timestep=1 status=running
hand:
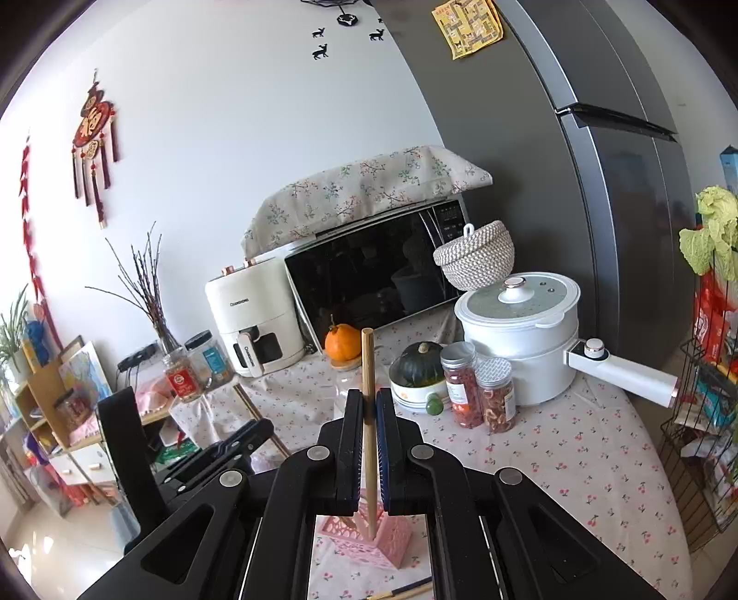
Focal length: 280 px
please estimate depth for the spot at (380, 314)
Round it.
69 centimetres
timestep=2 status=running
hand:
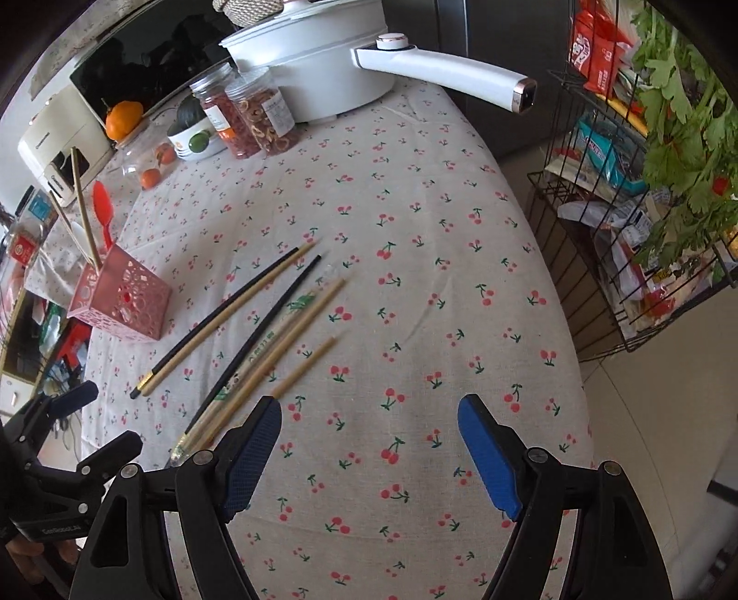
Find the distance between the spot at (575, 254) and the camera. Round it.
31 centimetres
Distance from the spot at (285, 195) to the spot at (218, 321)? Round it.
15 centimetres
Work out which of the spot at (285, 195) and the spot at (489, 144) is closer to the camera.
the spot at (285, 195)
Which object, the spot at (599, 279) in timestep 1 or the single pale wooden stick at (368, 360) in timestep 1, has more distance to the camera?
the spot at (599, 279) in timestep 1
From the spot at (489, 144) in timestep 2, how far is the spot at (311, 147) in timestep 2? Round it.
48 centimetres
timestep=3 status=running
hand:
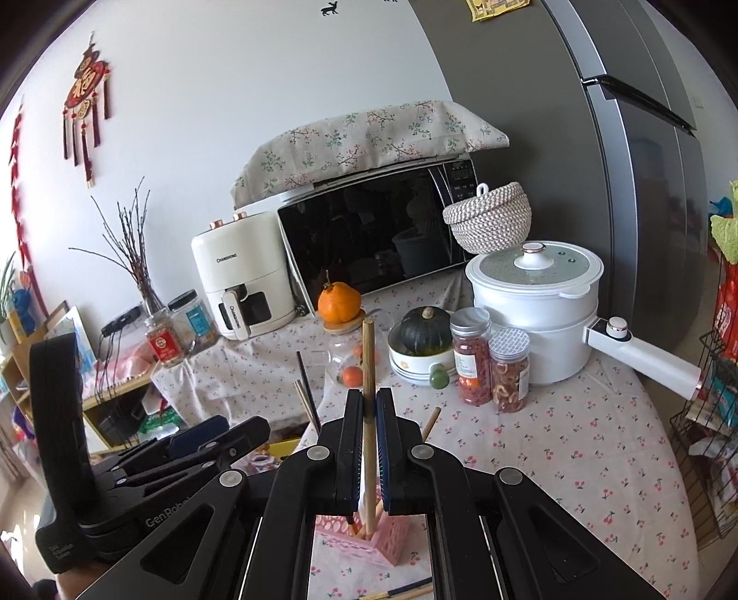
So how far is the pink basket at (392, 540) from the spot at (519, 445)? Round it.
21 centimetres
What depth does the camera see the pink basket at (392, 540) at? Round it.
23 centimetres
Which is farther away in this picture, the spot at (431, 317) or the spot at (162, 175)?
the spot at (162, 175)
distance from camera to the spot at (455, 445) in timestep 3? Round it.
36 centimetres
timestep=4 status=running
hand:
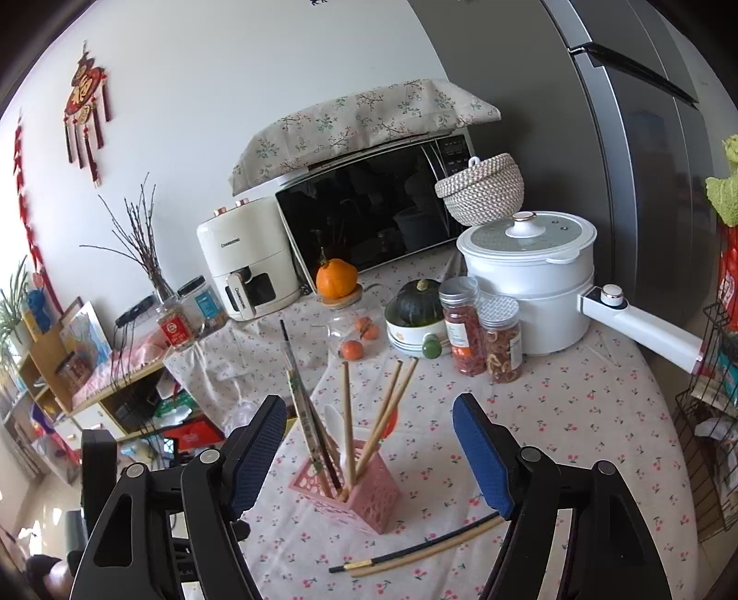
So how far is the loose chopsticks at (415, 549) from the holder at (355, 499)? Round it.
10 centimetres
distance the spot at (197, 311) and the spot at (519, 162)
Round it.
96 centimetres
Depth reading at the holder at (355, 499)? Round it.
22 centimetres
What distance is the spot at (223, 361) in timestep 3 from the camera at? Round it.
65 centimetres
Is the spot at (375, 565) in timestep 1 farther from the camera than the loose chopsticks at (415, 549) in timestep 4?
yes
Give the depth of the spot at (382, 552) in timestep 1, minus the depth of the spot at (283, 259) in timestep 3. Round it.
-44 centimetres
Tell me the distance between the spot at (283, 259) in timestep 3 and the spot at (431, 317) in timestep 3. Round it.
41 centimetres
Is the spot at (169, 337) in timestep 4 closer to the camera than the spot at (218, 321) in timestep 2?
no
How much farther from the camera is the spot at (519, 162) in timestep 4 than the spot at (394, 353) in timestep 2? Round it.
40 centimetres
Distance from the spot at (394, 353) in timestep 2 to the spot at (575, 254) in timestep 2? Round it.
31 centimetres
